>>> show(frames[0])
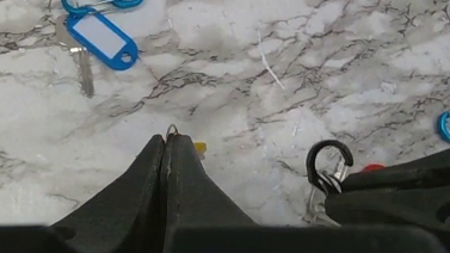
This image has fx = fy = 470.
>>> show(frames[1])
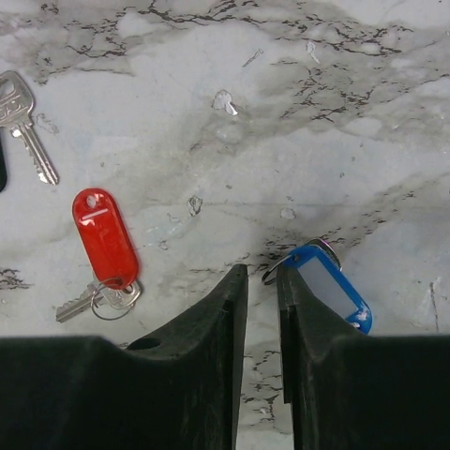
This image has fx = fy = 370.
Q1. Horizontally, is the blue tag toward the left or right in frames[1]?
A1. right

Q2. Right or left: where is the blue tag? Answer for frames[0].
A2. left

